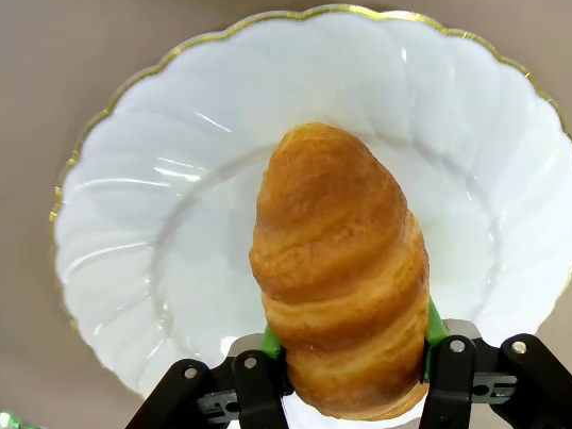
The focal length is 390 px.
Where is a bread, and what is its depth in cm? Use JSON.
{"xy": [338, 256], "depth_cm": 9.8}
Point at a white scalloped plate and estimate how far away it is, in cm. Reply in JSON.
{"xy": [154, 223], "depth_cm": 12.2}
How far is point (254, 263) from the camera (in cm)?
10.9
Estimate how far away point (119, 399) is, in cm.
19.5
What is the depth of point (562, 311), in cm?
19.8
